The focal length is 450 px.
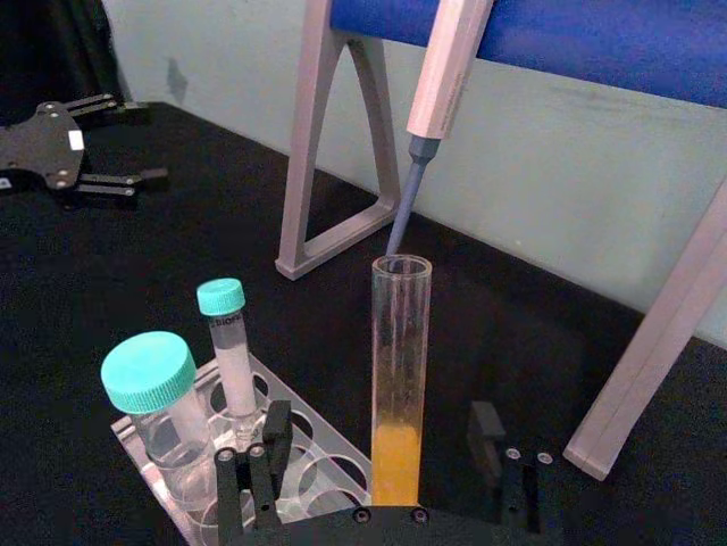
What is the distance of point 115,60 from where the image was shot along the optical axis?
33.84 inches

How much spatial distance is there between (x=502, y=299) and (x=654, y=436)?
0.152 m

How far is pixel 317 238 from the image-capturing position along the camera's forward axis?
0.451m

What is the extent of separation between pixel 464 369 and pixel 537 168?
0.634ft

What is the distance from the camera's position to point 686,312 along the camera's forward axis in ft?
0.708

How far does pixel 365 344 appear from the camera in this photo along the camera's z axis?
0.359m

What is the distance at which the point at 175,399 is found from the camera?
17.9 centimetres

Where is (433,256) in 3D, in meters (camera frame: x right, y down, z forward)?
(0.073, -0.017, 0.449)

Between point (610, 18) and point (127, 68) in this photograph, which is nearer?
point (610, 18)

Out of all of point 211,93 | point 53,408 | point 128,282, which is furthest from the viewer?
point 211,93

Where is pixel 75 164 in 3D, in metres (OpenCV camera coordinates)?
(-0.203, -0.077, 0.315)

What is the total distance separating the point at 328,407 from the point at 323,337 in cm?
6.7

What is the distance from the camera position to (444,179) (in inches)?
18.55

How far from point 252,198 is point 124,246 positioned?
0.152 metres

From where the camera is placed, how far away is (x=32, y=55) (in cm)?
78.0

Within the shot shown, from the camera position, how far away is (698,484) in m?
0.270

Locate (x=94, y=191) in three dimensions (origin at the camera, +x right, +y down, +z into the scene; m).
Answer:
(-0.187, -0.058, 0.313)

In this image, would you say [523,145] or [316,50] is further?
[523,145]

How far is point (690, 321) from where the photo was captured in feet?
0.708

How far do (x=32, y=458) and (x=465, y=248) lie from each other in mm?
389

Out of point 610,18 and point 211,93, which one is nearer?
point 610,18

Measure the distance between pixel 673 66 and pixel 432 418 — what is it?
0.239m

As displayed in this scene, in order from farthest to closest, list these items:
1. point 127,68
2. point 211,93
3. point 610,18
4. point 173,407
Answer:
point 127,68 > point 211,93 > point 610,18 > point 173,407
